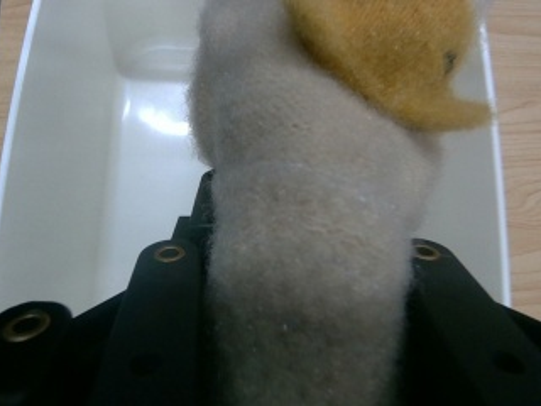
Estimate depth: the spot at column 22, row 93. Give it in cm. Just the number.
13.5
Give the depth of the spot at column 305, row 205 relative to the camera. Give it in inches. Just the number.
2.7
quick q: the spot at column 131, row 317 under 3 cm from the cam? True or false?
False
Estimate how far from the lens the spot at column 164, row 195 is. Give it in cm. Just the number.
23.4
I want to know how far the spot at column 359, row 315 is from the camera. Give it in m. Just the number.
0.065
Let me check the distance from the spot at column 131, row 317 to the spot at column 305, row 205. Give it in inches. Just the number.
1.4
